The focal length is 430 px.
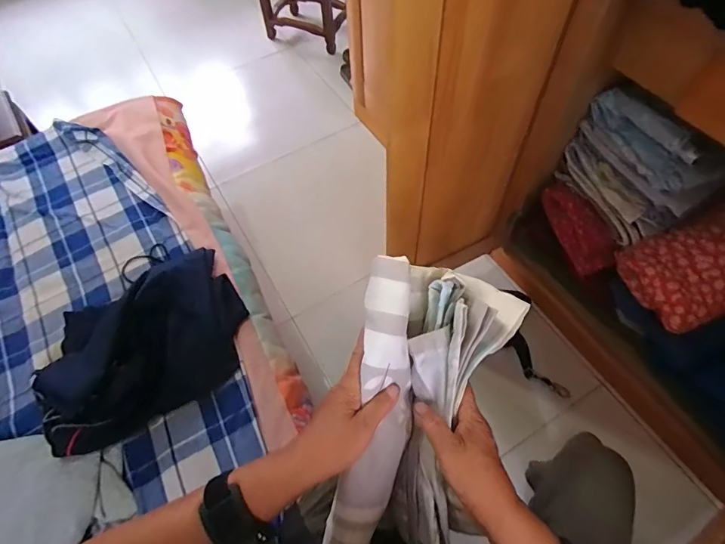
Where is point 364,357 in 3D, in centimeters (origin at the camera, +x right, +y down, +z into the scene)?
(0.2, 7.8, 39.3)

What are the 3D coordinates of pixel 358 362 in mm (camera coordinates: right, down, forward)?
(-4, 84, 396)

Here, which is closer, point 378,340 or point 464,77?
point 378,340

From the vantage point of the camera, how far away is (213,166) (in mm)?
2581

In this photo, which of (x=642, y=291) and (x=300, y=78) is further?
(x=300, y=78)

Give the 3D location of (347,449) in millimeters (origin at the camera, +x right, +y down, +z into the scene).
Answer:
(-13, 147, 354)

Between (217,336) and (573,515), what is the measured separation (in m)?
0.549

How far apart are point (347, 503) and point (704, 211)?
37.90 inches

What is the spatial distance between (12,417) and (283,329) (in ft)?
2.049

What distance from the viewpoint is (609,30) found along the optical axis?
2.305ft

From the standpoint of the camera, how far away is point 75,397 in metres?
0.619

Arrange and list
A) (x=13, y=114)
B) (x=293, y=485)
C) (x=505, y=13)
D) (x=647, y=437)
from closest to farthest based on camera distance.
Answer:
(x=293, y=485), (x=505, y=13), (x=647, y=437), (x=13, y=114)

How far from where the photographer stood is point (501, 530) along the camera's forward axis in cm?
34.0

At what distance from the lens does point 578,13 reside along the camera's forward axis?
2.078 ft

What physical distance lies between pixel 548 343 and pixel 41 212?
47.13 inches

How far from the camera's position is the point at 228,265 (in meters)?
0.765

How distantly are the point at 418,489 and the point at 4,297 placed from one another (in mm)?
804

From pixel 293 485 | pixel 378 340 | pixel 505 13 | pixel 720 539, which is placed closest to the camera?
pixel 293 485

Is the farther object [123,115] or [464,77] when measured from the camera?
[123,115]

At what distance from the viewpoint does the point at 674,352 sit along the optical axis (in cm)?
94.5

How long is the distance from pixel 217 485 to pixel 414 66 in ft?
1.746

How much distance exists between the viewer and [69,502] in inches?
22.61

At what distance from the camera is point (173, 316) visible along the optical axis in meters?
0.674
